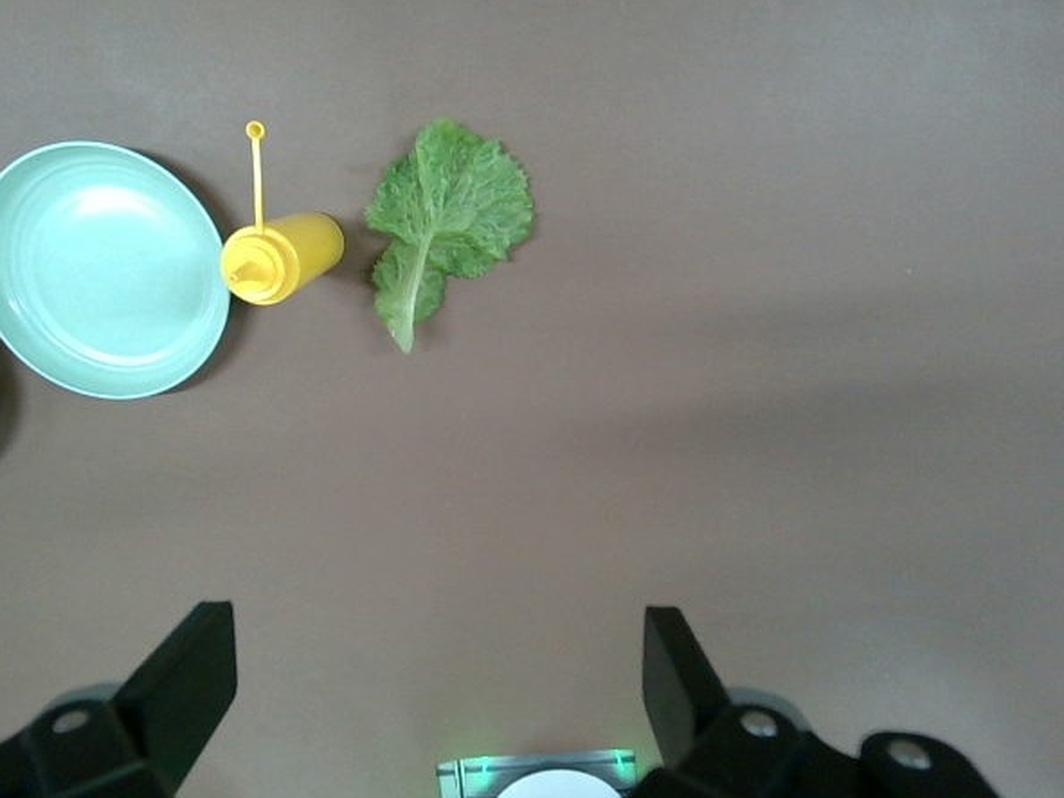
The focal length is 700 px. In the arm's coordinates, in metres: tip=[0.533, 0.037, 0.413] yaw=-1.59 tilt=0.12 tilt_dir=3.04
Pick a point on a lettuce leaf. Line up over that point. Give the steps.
Lettuce leaf: at (454, 202)
Where the gripper would land: (479, 320)
Gap right in the image ≈ -0.017 m
Gap up in the image ≈ 0.094 m
Image right, in the arm's axes = (cos(yaw), sin(yaw)) = (cos(-1.59), sin(-1.59)) = (-0.019, -1.000)
Image up, in the arm's axes = (-sin(yaw), cos(yaw)) = (1.000, -0.019)
Move = gap right × image right + gap up × image up = -0.017 × (-0.019, -1.000) + 0.094 × (1.000, -0.019) = (0.094, 0.015) m
Target = tip + move = (0.533, 0.037) + (0.094, 0.015) = (0.627, 0.052) m
Distance to move = √(0.094² + 0.015²) = 0.095 m
Lined up to begin with (within 0.02 m)? 0.095 ≥ 0.02, so no
